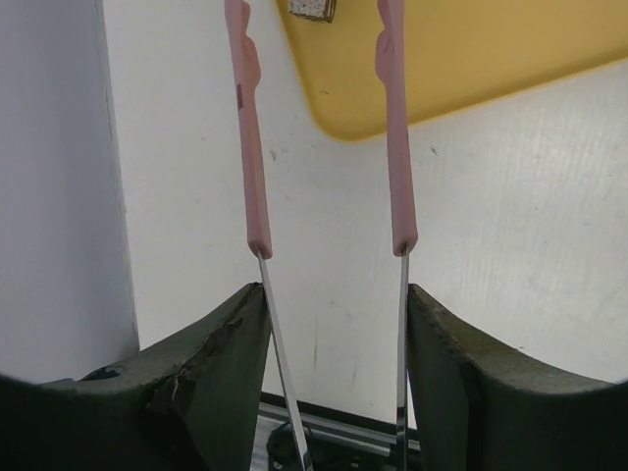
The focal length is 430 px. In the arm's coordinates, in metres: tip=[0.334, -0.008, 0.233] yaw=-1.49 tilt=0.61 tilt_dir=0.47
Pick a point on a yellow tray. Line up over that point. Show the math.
Yellow tray: at (492, 48)
Spot straight below the gripper: (407, 184)
Offset right in the picture ≈ 0.054 m
Offset up in the picture ≈ 0.100 m
Picture right, in the arm's axes = (cos(yaw), sin(yaw)) = (cos(-1.49), sin(-1.49)) = (0.081, -0.997)
Picture up, in the arm's axes = (-sin(yaw), cos(yaw)) = (0.997, 0.081)
Move = offset right × picture right + offset up × picture up = 0.054 × (0.081, -0.997) + 0.100 × (0.997, 0.081) = (0.104, -0.046) m
Target = tip + move = (0.334, -0.008) + (0.104, -0.046) = (0.438, -0.054) m
Distance to move = √(0.104² + (-0.046)²) = 0.114 m
Lined up before moving (within 0.02 m)? 0.114 ≥ 0.02, so no
